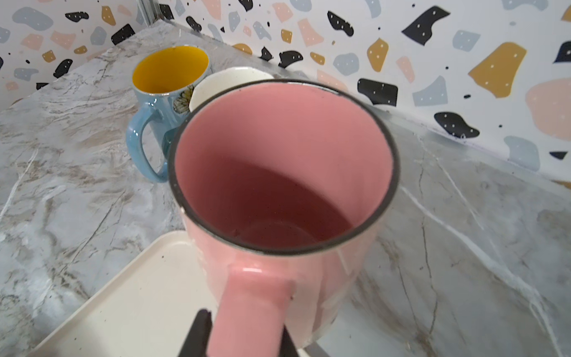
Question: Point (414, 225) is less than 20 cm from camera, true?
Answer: No

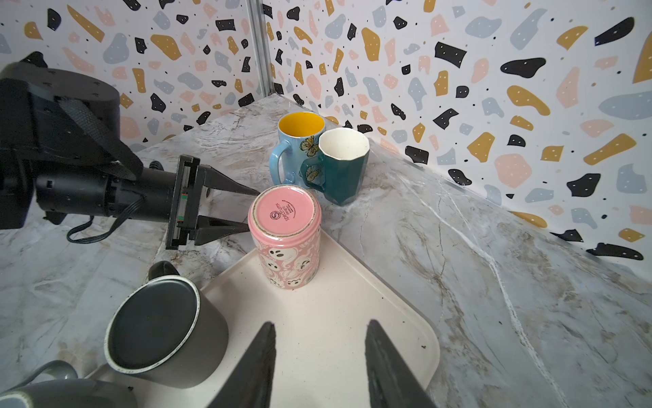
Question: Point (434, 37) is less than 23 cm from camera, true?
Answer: No

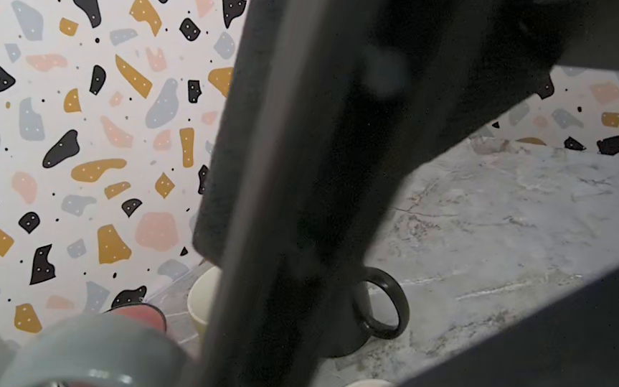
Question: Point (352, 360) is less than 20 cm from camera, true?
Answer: No

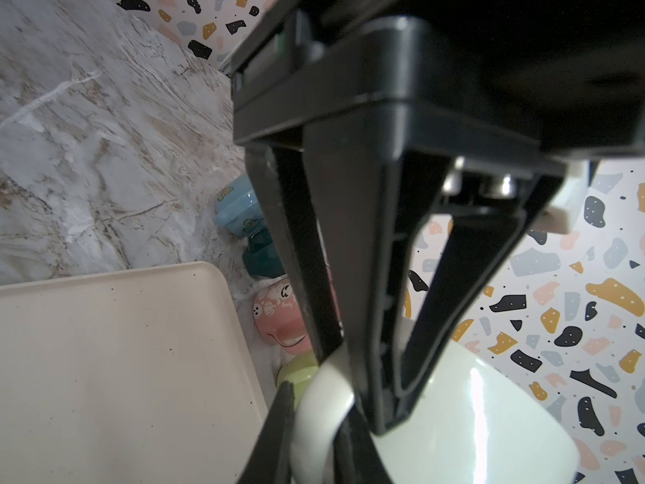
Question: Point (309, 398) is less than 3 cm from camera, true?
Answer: No

